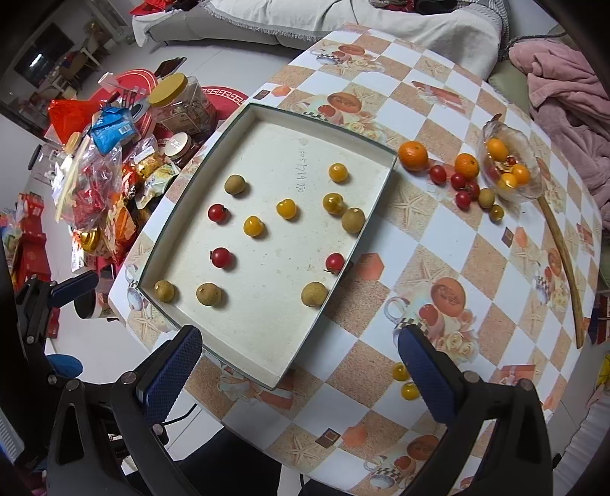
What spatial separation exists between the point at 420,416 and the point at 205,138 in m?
0.733

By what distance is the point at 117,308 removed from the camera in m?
0.281

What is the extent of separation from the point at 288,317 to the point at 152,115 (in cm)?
56.4

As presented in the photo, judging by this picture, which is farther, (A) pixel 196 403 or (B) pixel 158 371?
(A) pixel 196 403

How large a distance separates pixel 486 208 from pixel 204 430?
1.240 m

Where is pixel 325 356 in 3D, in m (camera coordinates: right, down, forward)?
(0.028, 0.106, 0.242)

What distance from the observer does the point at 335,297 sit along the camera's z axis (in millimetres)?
250

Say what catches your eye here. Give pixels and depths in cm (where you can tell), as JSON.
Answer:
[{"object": "checked tablecloth", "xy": [439, 244], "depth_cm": 24.2}, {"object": "glass bowl", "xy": [509, 168]}]

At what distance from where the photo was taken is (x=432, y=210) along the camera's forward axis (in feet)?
0.815

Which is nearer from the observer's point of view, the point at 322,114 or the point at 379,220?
the point at 379,220

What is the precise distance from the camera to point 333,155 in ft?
0.892

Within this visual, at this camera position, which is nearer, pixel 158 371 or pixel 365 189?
pixel 158 371

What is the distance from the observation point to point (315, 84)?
29.8 centimetres

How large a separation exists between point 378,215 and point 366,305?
0.337 ft

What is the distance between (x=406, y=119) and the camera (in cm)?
27.1

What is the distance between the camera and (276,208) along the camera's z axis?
0.826 feet

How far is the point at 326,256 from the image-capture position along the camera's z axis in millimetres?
254

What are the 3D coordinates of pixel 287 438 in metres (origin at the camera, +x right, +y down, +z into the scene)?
(-0.015, 0.214, 0.224)
